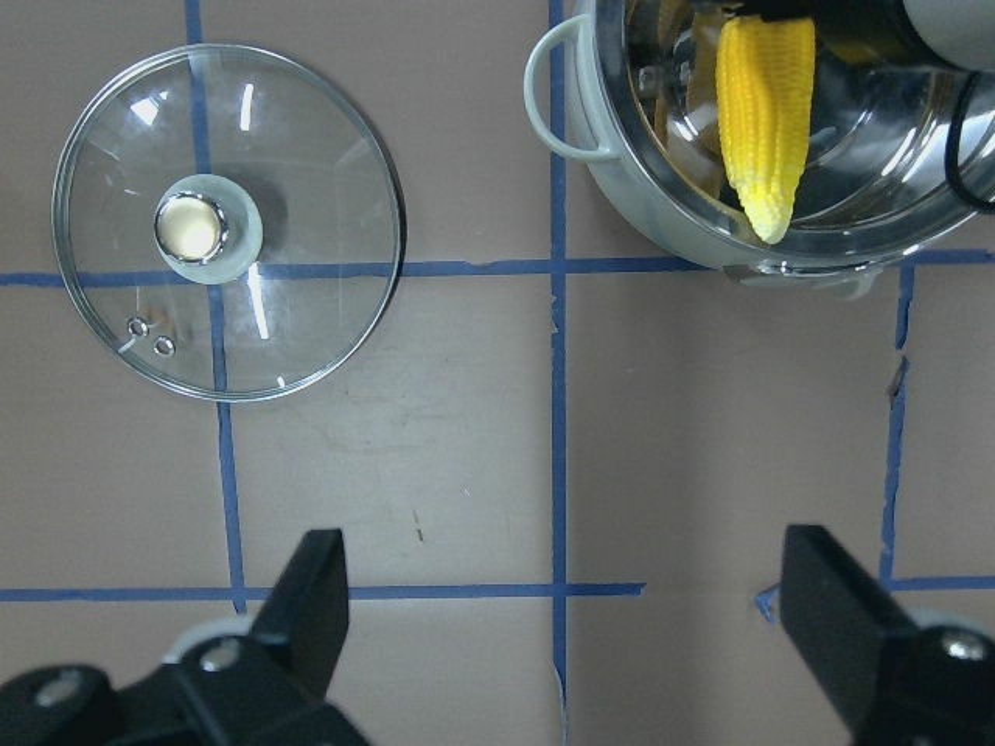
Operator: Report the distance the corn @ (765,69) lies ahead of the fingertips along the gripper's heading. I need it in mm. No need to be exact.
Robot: around 209 mm
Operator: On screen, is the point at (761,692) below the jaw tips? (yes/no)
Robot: yes
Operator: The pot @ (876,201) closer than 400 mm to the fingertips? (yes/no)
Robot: yes
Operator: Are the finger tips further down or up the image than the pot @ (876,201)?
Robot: down
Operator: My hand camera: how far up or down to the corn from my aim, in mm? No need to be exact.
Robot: 138 mm up
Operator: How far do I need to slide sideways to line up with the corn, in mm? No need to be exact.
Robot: 101 mm to the right
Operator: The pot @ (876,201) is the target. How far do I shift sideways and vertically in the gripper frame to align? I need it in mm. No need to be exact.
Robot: 190 mm to the right; 80 mm up
